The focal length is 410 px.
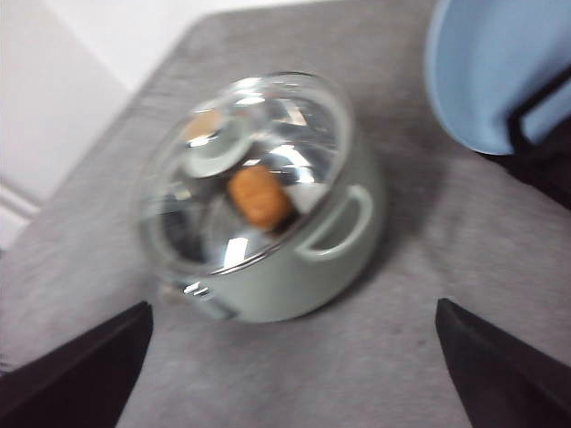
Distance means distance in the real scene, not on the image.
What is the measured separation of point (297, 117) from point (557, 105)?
0.261 m

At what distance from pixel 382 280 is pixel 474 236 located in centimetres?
10.0

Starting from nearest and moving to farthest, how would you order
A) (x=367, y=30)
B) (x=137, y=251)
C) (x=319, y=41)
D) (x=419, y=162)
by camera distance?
(x=419, y=162), (x=137, y=251), (x=367, y=30), (x=319, y=41)

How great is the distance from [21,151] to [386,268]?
1.435 meters

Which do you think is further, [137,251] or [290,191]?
[137,251]

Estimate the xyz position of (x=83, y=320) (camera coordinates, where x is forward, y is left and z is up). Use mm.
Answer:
(600, 289, -152)

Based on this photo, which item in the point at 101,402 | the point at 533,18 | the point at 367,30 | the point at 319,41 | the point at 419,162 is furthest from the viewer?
the point at 319,41

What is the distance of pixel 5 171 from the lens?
1.400 meters

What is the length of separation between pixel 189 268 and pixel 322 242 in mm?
120

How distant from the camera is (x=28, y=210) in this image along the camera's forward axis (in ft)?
4.864

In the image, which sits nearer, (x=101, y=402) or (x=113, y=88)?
(x=101, y=402)

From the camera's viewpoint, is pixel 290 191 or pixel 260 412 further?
pixel 290 191

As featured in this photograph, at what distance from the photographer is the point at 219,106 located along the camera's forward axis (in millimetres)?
476

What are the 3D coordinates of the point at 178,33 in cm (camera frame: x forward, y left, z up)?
(115.1, 29.6, 49.9)

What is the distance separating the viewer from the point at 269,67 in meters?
0.741

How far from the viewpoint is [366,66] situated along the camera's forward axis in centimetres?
61.9

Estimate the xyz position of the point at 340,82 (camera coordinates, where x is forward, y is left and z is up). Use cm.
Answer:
(62.4, -8.3, 20.0)

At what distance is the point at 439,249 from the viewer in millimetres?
412

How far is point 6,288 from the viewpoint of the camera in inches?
28.95

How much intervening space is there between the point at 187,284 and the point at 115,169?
50.0cm

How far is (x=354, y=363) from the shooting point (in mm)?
386

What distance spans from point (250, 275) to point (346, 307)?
130mm

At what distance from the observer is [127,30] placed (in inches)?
50.15
